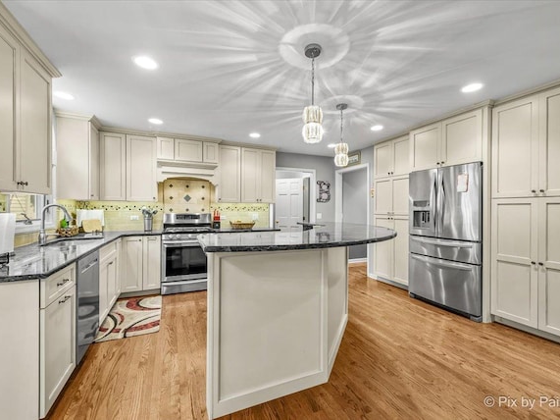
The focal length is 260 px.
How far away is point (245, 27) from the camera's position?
1786 mm

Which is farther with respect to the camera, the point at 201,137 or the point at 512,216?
the point at 201,137

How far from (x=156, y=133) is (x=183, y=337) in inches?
123

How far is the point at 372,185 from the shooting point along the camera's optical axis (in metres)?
5.05

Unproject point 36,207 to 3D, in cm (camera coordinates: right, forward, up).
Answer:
(-285, 309, 3)

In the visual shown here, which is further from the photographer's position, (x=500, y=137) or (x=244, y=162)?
(x=244, y=162)

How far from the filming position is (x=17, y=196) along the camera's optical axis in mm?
2647

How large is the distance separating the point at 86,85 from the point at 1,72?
1008mm

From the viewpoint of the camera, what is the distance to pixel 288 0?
1.54 meters

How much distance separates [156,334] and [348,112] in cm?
340

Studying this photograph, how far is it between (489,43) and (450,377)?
258 cm

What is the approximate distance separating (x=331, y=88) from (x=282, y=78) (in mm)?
541

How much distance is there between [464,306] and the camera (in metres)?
3.13

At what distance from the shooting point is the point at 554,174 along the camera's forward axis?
8.31 ft

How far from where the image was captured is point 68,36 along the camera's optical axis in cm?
191

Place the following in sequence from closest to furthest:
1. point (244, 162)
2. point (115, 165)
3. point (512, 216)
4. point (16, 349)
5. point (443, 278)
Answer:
point (16, 349) < point (512, 216) < point (443, 278) < point (115, 165) < point (244, 162)

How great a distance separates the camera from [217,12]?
1.64 meters

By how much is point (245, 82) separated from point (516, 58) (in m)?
2.34

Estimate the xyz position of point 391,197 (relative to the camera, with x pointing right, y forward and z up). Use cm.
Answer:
(192, 440, 21)

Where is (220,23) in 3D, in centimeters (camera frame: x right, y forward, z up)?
(-40, 174, 125)

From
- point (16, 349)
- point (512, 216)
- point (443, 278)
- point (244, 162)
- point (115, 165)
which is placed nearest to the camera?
point (16, 349)

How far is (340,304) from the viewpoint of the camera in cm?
262

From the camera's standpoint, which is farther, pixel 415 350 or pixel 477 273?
pixel 477 273
